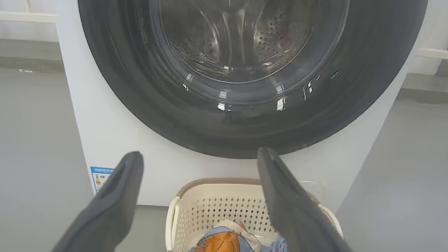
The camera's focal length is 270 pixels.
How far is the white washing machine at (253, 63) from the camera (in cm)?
43.5
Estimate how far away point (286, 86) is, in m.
0.497
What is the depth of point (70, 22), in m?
0.418
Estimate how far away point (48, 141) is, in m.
0.860
